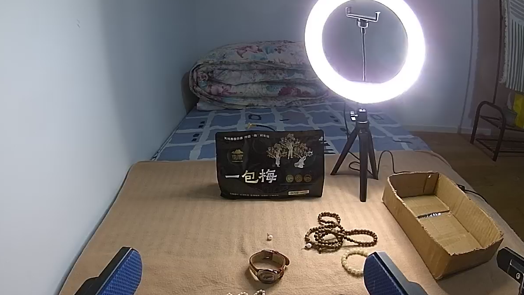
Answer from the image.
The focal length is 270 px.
### Which side edge, right or left, could the cardboard box at x=451, y=233 reach with the shorter sideways trip?
a. left
b. right
b.

### If the camera pans steadily, which direction, left or right, makes the cardboard box at x=451, y=233 drop out of view soonest?
a. left
b. right
a.

